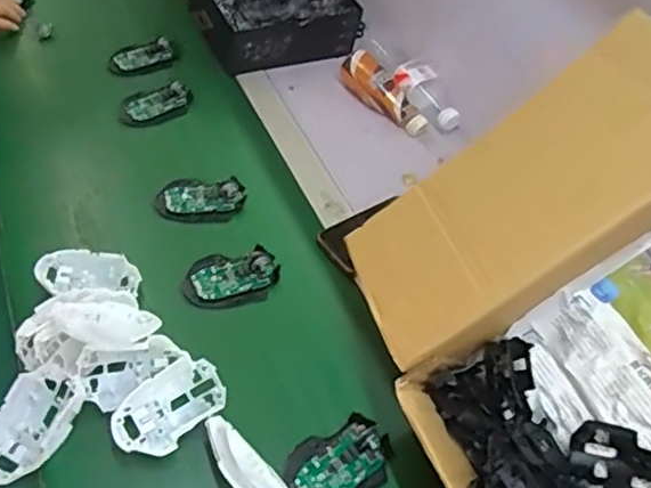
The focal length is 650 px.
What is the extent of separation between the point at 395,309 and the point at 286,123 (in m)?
0.433

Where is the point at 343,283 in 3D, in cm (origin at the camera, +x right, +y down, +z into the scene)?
(2.1, 4.9, 82.1)

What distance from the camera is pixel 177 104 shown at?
3.066 feet

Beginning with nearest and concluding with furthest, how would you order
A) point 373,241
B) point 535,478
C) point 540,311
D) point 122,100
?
point 535,478
point 540,311
point 373,241
point 122,100

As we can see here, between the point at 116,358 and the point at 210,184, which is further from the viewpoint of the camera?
the point at 210,184

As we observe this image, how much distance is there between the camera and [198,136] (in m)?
0.902

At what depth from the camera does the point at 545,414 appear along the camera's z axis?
0.586 meters

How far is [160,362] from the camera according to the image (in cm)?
65.5

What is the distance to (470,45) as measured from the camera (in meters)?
1.060

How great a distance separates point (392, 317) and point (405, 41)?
66.6 centimetres

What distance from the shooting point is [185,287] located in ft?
2.463

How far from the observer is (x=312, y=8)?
1020mm

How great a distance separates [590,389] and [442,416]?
0.399 ft

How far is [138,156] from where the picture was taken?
87.1 cm

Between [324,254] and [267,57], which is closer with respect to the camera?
[324,254]

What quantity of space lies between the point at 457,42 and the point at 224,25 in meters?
0.380

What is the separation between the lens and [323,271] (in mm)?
819

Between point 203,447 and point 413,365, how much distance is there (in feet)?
0.699

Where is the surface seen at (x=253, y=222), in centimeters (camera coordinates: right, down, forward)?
(-9.2, -2.7, 81.6)

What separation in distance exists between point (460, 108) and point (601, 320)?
1.646 ft

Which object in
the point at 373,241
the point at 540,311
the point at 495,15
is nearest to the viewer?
the point at 540,311

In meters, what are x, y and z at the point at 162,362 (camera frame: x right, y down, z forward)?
(-0.168, 0.121, 0.656)

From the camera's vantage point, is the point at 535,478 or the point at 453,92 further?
the point at 453,92
